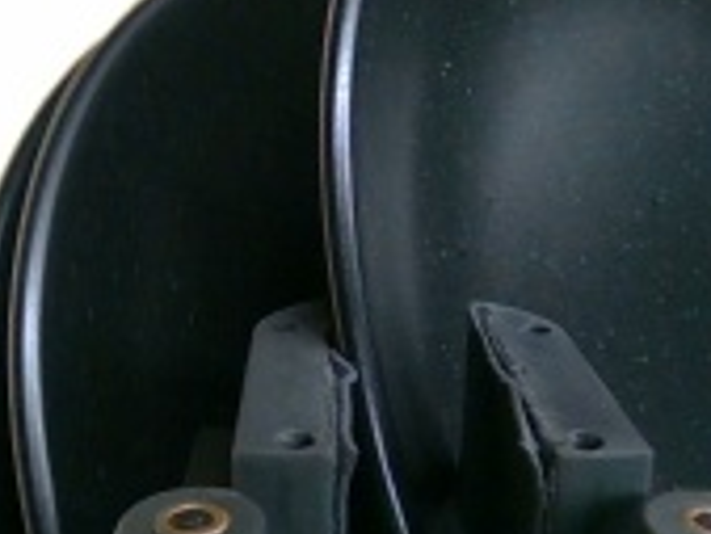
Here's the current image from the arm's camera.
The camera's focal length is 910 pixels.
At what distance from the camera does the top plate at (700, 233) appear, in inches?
7.6
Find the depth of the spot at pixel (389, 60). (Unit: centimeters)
13.9
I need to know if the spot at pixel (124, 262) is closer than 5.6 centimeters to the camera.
No.
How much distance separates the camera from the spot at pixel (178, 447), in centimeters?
10.0
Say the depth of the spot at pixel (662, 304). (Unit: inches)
7.1
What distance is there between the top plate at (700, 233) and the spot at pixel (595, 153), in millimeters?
31
